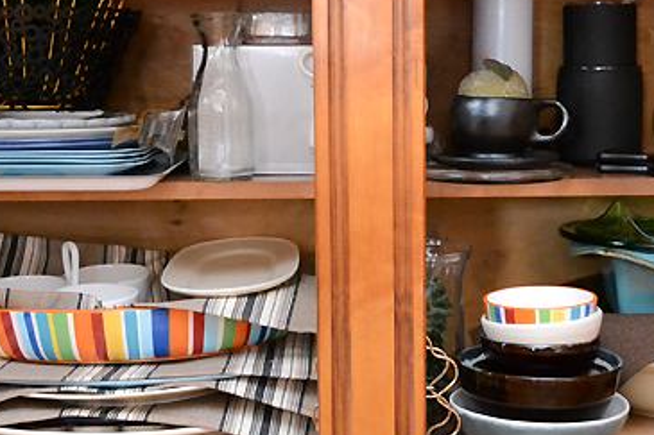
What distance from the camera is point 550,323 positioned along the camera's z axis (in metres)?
1.19

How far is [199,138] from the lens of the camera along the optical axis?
129 cm

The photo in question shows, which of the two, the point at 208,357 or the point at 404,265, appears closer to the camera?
the point at 404,265

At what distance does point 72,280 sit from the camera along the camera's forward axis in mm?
1413

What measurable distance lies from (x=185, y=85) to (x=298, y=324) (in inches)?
18.4

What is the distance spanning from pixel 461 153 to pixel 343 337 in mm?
323

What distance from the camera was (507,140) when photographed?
4.21 feet

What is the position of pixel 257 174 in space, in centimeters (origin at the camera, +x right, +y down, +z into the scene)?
(-9, -6, 135)

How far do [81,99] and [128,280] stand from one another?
0.26 meters

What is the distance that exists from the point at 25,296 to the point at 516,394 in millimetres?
608

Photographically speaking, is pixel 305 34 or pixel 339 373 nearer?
pixel 339 373

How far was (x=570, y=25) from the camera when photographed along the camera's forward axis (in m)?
1.44

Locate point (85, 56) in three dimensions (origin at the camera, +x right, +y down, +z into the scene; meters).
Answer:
(-0.31, -0.20, 1.33)

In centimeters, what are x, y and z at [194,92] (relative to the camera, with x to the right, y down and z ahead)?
(-17, -16, 132)

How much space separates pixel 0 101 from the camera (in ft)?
4.37

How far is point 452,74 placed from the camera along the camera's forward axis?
151 cm

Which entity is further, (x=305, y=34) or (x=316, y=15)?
(x=305, y=34)

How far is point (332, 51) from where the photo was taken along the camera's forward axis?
1.08 m

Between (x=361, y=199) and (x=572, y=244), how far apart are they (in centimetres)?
49

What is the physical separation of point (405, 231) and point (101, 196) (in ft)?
1.24

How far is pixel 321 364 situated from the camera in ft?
3.67
